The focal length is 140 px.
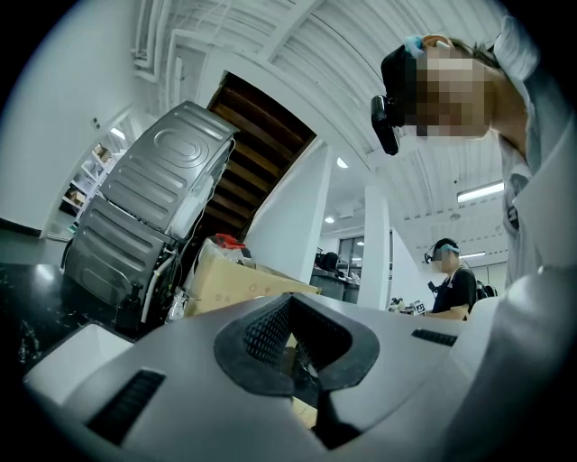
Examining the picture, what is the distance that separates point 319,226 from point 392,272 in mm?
6367

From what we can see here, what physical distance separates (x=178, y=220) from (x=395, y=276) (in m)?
7.226

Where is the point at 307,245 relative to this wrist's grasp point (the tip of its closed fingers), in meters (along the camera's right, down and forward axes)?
(0.124, 0.071, 0.859)

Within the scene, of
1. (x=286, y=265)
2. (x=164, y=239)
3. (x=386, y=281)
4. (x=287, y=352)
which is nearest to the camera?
(x=287, y=352)

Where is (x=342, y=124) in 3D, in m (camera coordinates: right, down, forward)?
(0.622, -1.228, 1.322)

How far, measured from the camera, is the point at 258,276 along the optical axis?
492 mm

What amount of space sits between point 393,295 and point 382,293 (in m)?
5.524

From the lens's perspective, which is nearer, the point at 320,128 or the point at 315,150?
the point at 320,128

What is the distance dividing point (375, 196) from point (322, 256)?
113.8cm

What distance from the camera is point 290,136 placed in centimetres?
149.6

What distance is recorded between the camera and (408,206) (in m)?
2.173

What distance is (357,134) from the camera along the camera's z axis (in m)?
1.415

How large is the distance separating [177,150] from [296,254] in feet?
3.432

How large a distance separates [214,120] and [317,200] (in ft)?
3.295

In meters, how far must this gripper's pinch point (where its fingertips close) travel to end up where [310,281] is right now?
1.108

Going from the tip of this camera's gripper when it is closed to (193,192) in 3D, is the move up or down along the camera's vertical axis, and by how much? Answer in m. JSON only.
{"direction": "up", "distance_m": 0.262}

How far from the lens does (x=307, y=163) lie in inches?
66.88

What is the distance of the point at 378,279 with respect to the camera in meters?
1.200

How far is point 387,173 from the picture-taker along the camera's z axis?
1.770m

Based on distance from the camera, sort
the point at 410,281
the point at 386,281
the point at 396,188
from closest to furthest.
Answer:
the point at 386,281
the point at 396,188
the point at 410,281

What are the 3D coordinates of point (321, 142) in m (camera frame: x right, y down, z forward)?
(0.441, -1.200, 1.675)

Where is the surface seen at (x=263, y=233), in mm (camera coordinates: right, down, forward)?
(-352, 63, 1833)

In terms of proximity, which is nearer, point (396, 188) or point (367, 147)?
point (367, 147)

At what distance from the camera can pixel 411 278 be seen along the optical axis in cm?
438.6

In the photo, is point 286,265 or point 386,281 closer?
point 286,265

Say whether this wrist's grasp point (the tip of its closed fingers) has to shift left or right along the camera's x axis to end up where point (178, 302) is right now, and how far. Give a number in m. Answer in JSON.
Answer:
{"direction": "left", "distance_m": 0.322}

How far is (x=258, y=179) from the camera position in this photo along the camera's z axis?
1879mm
